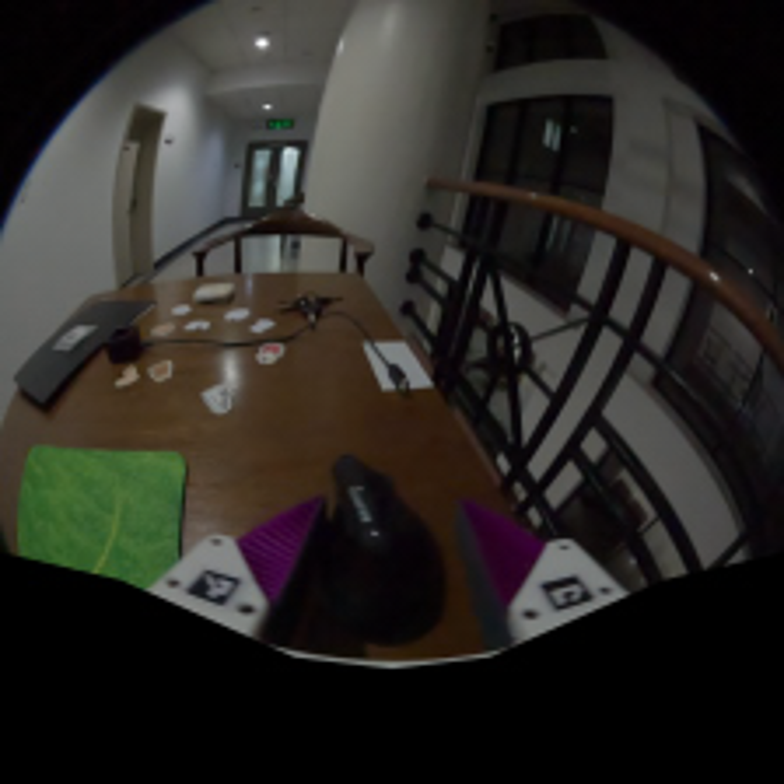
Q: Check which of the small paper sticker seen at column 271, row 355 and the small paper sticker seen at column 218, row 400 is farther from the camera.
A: small paper sticker seen at column 271, row 355
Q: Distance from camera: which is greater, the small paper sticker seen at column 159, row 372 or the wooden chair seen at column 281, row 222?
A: wooden chair
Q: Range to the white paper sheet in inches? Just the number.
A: 15.3
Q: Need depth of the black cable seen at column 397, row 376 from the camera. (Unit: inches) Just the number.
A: 13.4
